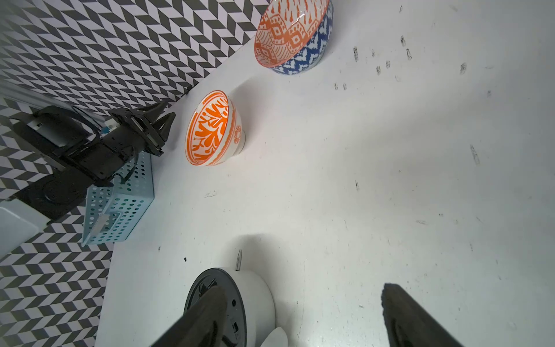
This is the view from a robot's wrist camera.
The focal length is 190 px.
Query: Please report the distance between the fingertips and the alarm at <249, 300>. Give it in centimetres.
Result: Around 13.0cm.
